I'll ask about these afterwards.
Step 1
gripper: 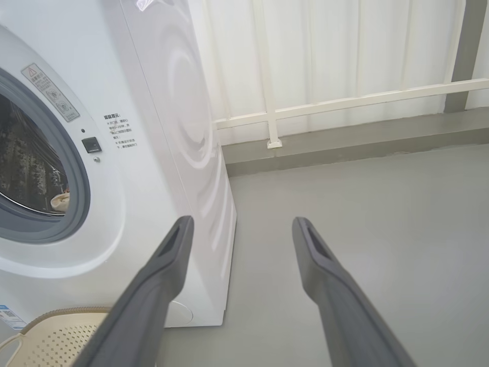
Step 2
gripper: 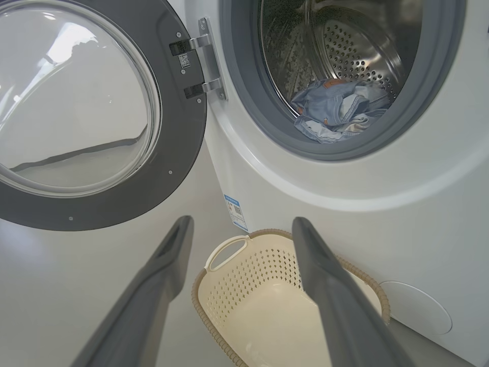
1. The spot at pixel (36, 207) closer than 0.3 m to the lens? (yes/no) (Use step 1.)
No
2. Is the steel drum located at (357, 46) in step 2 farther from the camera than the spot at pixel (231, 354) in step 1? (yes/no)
Yes
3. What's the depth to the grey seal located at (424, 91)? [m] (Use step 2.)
Roughly 0.27 m
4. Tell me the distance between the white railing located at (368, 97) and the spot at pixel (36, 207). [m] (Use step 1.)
Roughly 1.37 m
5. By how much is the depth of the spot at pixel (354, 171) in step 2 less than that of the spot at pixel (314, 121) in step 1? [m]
1.03 m
